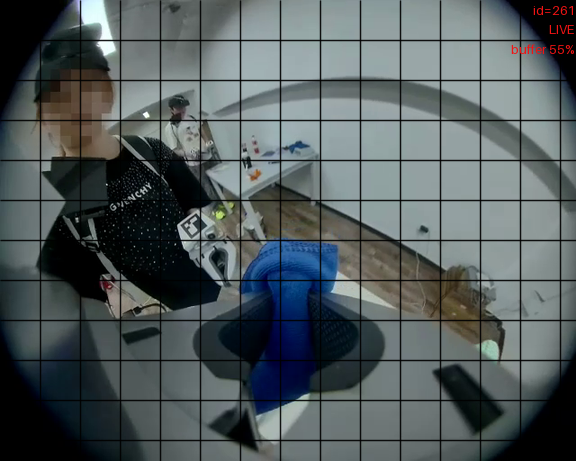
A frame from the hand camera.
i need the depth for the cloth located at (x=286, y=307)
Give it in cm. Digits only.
8.8

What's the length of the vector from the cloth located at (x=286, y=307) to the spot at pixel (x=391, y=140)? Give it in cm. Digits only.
130.9

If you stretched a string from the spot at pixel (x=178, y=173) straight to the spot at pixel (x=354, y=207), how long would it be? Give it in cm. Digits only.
158.5

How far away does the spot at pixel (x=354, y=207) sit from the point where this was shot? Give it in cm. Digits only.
148.8

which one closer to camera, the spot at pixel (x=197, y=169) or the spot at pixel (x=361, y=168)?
spot at pixel (x=361, y=168)

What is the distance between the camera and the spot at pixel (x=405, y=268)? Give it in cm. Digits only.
114.2

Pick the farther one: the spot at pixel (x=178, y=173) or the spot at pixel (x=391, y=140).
spot at pixel (x=391, y=140)

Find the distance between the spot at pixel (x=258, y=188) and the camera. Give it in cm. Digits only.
108.1

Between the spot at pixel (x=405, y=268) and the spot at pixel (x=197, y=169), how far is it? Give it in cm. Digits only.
262.5

